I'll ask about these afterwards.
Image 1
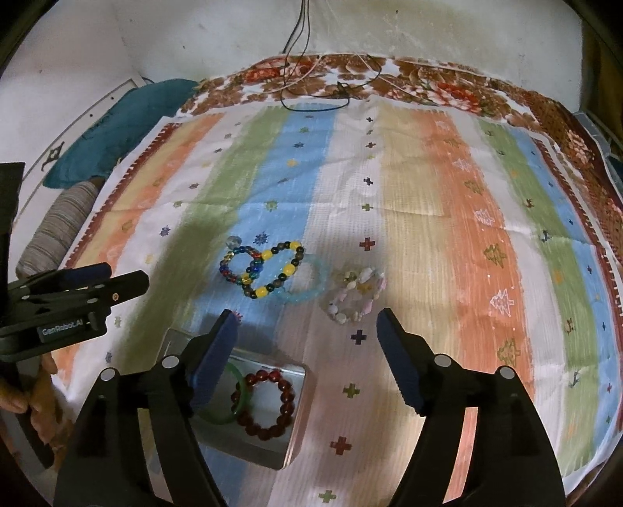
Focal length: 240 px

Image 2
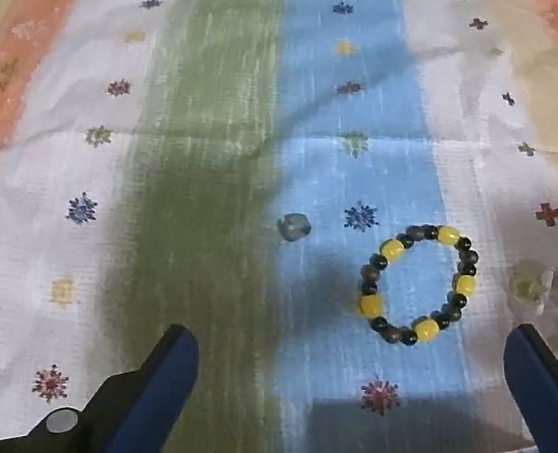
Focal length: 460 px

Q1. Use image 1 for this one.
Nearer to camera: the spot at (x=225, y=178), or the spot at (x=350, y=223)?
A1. the spot at (x=350, y=223)

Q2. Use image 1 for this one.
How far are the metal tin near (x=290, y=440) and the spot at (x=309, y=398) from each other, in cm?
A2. approximately 4.8 cm

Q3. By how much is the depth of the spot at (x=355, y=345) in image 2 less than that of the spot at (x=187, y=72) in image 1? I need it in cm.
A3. 49.3 cm

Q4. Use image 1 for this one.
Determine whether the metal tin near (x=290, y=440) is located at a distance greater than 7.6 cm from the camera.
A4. yep

